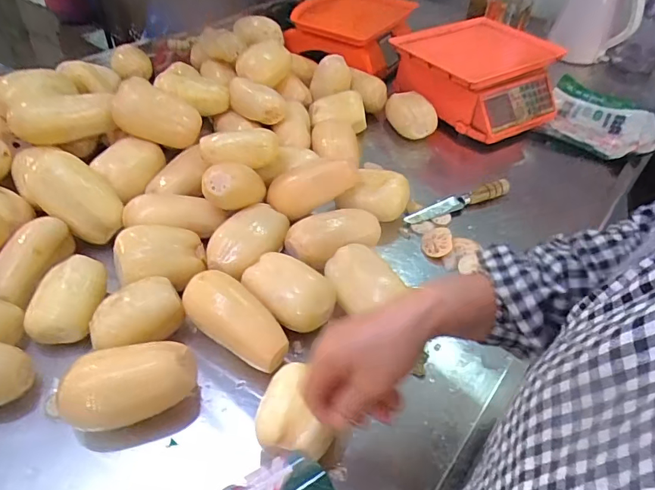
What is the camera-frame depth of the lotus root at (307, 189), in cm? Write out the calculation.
Opposite edges: (273, 208), (351, 162)
Real size across the line of sight ≈ 13.8 cm
Size in pixels = √((351 - 273)² + (208 - 162)²) = 91 px
Focal length ≈ 460 px
Distance from the camera = focal length × real size / size in pixels = 460 × 13.8 / 91 = 69.8 cm
